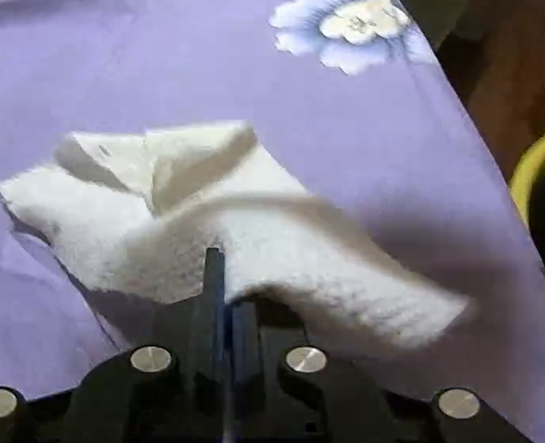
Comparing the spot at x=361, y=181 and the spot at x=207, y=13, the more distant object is the spot at x=207, y=13.
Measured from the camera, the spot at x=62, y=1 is 40.5 cm away.
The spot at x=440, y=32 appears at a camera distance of 138.2 cm.
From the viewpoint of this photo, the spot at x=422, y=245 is 18.6 cm away.
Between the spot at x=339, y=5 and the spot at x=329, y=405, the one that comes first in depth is the spot at x=329, y=405.
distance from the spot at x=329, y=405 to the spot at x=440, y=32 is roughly 153.5 cm
